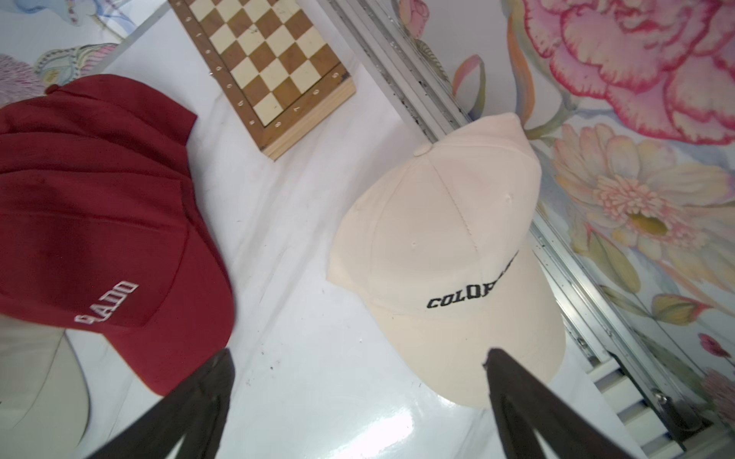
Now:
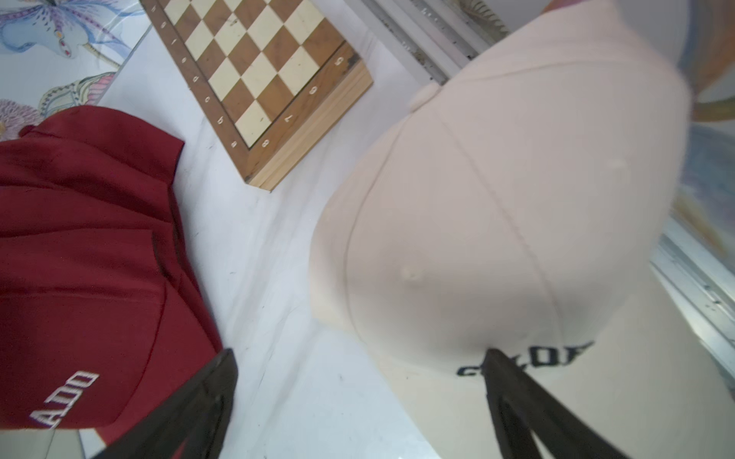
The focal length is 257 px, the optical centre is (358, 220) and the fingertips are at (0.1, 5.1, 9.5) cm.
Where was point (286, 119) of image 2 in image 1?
[294, 109]
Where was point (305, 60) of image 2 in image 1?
[311, 70]
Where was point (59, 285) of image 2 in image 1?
[111, 214]
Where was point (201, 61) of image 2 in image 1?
[224, 55]
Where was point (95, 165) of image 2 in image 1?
[131, 125]
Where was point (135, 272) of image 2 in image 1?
[167, 212]
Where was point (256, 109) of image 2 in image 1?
[271, 99]
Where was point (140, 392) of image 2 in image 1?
[166, 303]
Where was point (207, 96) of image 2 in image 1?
[229, 83]
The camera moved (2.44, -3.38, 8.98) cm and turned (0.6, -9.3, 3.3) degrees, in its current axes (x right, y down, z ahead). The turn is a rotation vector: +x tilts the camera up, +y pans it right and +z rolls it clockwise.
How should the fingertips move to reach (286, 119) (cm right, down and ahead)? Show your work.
Same point in image 1: (294, 109)
Lens distortion: small
Corrected for the turn = (294, 109) rotated by (-0.6, 9.3, -3.3) degrees = (331, 118)
Shift in x = 331 - 286 = 45 px
Pixels from centre = 331 - 358 = -27 px
Depth = (focal length * move right - pixels from centre * move ahead) / shift = (257 * 2.44 - (-27) * 8.98) / 45 = (627.08 - (-242.46)) / 45 = 869.54 / 45 = 19.3 cm
Right of the camera: about -5.5 cm
Down from the camera: about -7.0 cm
From the fingertips = (right, down, depth) - fingertips = (-5.5, -7.0, 19.3) - (0.1, 5.1, 9.5) = (-5.6, -12.1, 9.8) cm
Between the fingers? no
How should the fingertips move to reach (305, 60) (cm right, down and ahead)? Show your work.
Same point in image 1: (311, 70)
Lens distortion: small
Corrected for the turn = (311, 70) rotated by (-0.6, 9.3, -3.3) degrees = (345, 78)
Shift in x = 345 - 305 = 40 px
Pixels from centre = 345 - 358 = -13 px
Depth = (focal length * move right - pixels from centre * move ahead) / shift = (257 * 2.44 - (-13) * 8.98) / 40 = (627.08 - (-116.74)) / 40 = 743.82 / 40 = 18.6 cm
Right of the camera: about -3.8 cm
Down from the camera: about -10.8 cm
From the fingertips = (right, down, depth) - fingertips = (-3.8, -10.8, 18.6) - (0.1, 5.1, 9.5) = (-3.9, -15.9, 9.1) cm
Between the fingers? no
